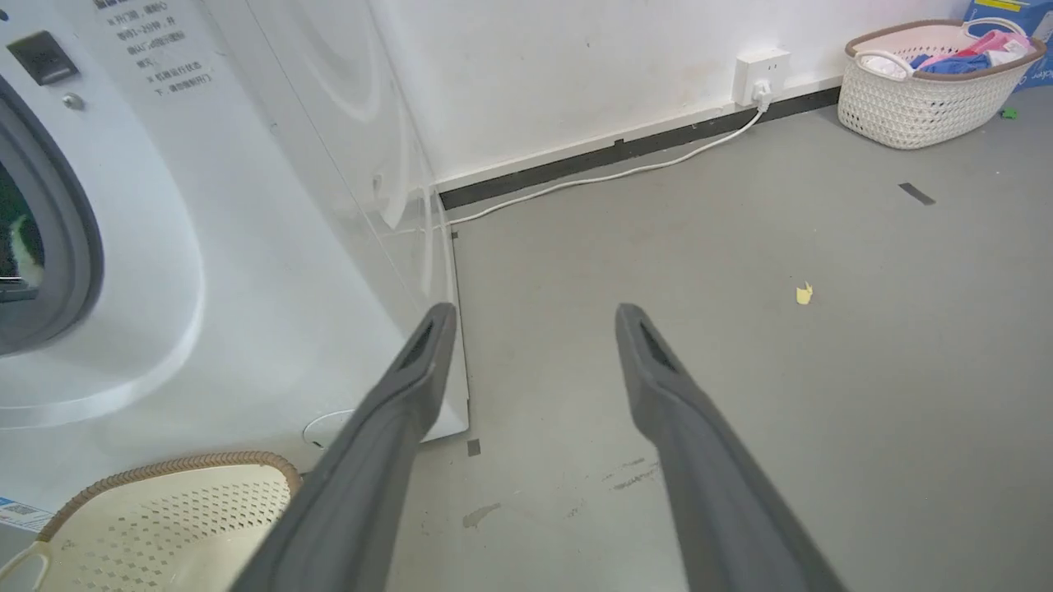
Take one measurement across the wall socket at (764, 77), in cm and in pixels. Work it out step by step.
Real size ≈ 10.4 cm
Opposite edges: (734, 76), (785, 78)
Size in pixels = √((785 - 734)² + (78 - 76)²) = 51 px
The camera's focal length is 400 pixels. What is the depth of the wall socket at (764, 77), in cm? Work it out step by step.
Depth = focal length · real size / size in pixels = 400 · 10.4 / 51 = 81.6 cm
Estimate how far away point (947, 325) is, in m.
0.504
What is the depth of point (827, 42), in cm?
79.1
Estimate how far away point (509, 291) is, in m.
0.695
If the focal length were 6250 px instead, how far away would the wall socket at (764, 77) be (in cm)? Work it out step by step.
Depth = focal length · real size / size in pixels = 6250 · 10.4 / 51 = 1274.5 cm
